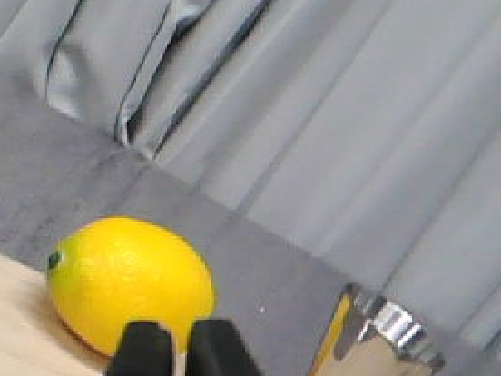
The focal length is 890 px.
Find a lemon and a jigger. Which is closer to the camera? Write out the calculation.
Lemon: at (122, 269), depth: about 40.0 cm
Jigger: at (376, 355), depth: about 33.1 cm
Comparison: 33.1 < 40.0
Closer: jigger
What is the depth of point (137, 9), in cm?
74.5
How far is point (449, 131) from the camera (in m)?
0.855
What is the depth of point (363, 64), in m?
0.839
